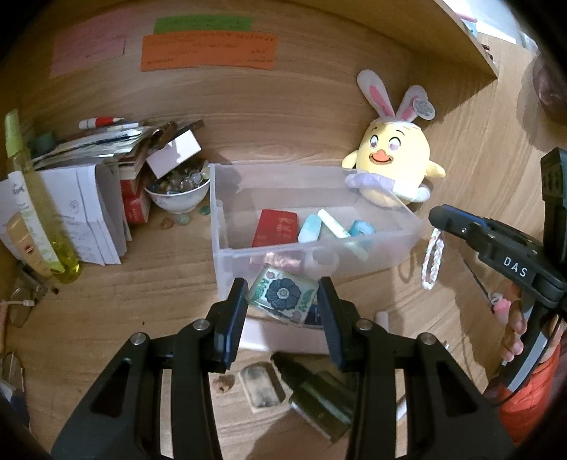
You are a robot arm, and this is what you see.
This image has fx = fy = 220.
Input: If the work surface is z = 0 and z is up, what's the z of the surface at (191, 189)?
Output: 5.3 centimetres
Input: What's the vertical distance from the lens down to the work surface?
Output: 19.9 centimetres
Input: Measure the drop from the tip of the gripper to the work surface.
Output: 8.9 centimetres
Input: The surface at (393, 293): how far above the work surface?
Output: 0.0 centimetres
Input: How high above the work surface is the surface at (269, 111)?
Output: 13.6 centimetres
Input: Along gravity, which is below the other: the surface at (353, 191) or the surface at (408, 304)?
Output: the surface at (408, 304)
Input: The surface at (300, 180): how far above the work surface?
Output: 5.3 centimetres
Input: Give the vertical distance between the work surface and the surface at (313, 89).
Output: 18.6 centimetres
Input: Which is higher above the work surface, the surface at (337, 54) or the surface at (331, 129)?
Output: the surface at (337, 54)
